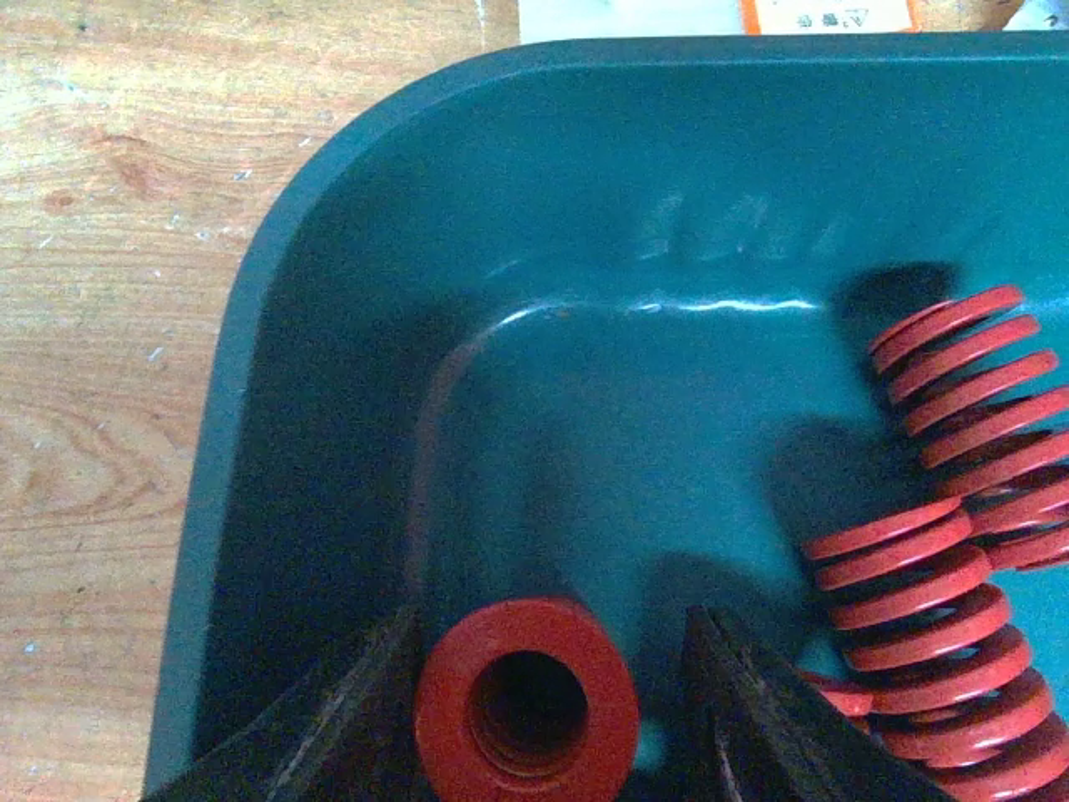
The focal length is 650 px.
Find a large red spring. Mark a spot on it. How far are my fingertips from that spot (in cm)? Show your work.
Where the fingertips would meet: pixel (550, 638), depth ≈ 9.5 cm
Large red spring: pixel (962, 709), depth ≈ 10.6 cm
Ahead = object depth − fingertip depth = 10.6 − 9.5 = 1.1 cm
Right of the fingertips ≈ 6.8 cm
Down from the fingertips ≈ 1.6 cm
Distance = √(ahead² + right² + down²) = √(1.1² + 6.8² + 1.6²) = 7.1 cm
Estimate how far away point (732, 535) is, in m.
0.14
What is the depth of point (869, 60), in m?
0.10
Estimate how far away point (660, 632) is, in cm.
13.4
